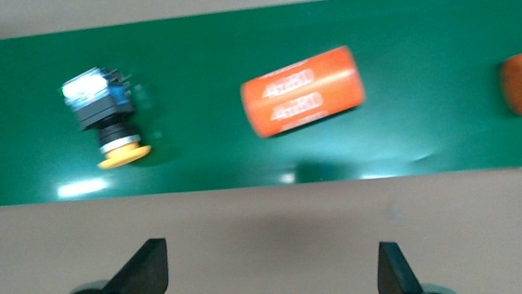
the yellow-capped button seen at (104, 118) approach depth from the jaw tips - 11.9 cm
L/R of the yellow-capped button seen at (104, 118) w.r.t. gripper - left
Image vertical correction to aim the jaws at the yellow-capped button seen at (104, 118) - up
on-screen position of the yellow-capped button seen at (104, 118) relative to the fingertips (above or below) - above
